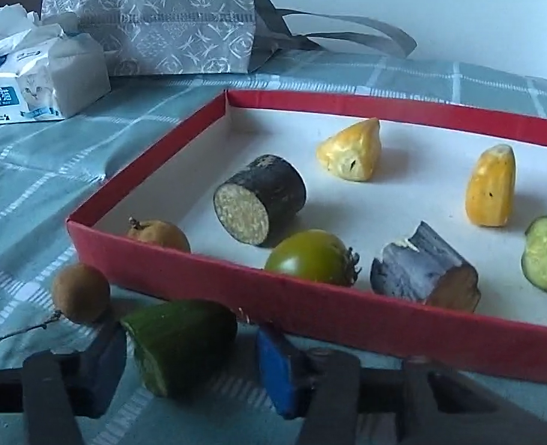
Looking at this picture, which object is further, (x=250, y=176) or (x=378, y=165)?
(x=378, y=165)

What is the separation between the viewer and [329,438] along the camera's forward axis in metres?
0.064

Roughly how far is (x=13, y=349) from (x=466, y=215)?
234 mm

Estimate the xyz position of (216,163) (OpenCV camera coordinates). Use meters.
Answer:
(-0.037, -0.038, 0.290)

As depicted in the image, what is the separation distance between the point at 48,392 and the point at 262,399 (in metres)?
0.092

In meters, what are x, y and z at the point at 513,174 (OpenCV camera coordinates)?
(0.124, -0.024, 0.205)

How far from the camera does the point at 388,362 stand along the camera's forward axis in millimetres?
158

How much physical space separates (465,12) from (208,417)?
656 millimetres

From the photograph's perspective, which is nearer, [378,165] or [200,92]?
[378,165]

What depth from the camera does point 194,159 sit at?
0.283m

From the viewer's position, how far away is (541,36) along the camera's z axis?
541mm

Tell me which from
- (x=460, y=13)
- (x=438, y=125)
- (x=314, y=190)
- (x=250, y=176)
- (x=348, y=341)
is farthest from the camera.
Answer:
(x=460, y=13)

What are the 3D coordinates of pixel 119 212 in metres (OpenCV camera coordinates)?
(-0.079, -0.005, 0.221)

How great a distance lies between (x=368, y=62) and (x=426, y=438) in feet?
1.576

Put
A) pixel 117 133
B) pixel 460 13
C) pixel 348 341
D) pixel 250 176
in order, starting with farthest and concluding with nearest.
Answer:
pixel 460 13
pixel 117 133
pixel 250 176
pixel 348 341

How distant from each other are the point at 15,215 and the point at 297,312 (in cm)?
20.5

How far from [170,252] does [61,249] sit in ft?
0.310

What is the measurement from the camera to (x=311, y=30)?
0.516 m

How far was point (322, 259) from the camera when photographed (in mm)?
163

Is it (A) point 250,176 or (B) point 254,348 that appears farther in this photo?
(A) point 250,176

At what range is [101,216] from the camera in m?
0.209

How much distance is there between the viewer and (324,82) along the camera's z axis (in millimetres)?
424

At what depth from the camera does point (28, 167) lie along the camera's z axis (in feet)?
1.057
